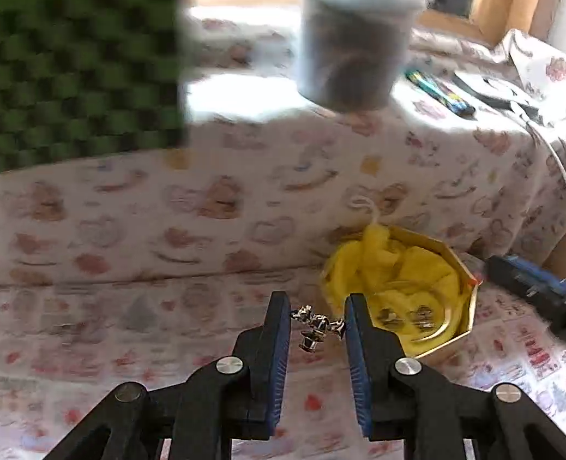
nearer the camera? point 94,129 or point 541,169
point 94,129
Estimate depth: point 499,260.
167 mm
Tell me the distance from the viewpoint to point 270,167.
217 mm
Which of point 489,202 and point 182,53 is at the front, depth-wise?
point 182,53
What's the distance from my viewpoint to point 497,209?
300 mm
